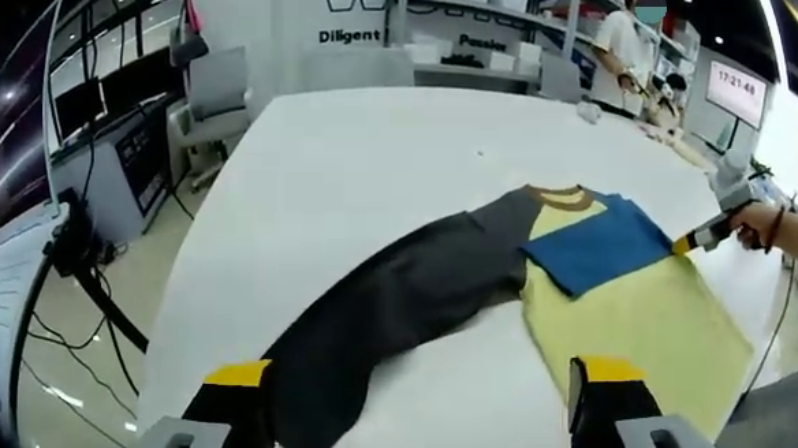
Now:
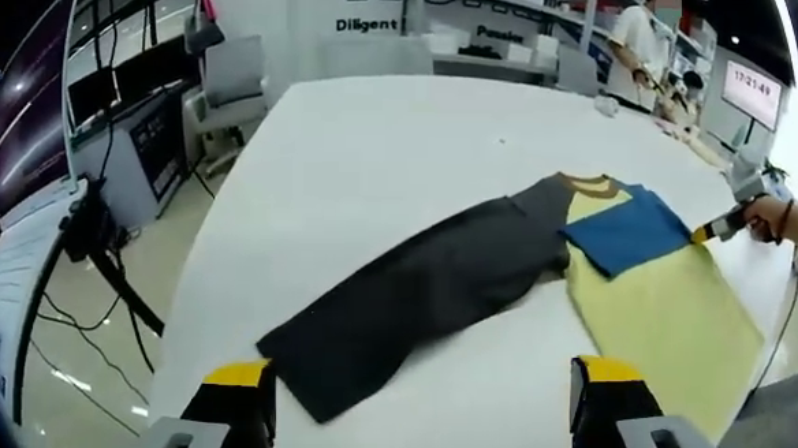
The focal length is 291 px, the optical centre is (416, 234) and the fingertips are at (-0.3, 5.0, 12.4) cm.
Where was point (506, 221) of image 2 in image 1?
[465, 238]
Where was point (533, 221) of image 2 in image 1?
[493, 237]
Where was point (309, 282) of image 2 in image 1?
[292, 297]
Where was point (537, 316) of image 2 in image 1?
[490, 338]
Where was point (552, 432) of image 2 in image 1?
[538, 440]
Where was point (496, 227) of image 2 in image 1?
[455, 243]
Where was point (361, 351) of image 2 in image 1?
[336, 371]
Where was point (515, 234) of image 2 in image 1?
[472, 251]
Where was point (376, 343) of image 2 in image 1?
[349, 362]
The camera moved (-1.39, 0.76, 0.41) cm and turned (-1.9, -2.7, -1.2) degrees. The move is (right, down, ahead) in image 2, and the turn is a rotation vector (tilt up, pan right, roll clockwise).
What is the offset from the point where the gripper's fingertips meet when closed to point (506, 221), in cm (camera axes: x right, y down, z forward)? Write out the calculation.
Same point in image 1: (465, 238)
Lens distortion: too large to triangulate
Depth by eye ≈ 32.3 cm
Right of the camera ≈ 10.3 cm
Down from the camera ≈ -1.5 cm
Offset = (right, down, depth) - fingertips = (10.3, -1.5, 32.3) - (-0.3, 5.0, 12.4) = (10.6, -6.5, 19.9) cm
Is that point where the fingertips would close? no
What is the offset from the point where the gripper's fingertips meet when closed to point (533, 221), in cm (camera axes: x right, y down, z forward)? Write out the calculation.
Same point in image 1: (493, 237)
Lens distortion: too large to triangulate
Depth by eye ≈ 32.9 cm
Right of the camera ≈ 14.0 cm
Down from the camera ≈ -1.5 cm
Offset = (right, down, depth) - fingertips = (14.0, -1.5, 32.9) - (-0.3, 5.0, 12.4) = (14.3, -6.5, 20.5) cm
Is that point where the fingertips would close? no
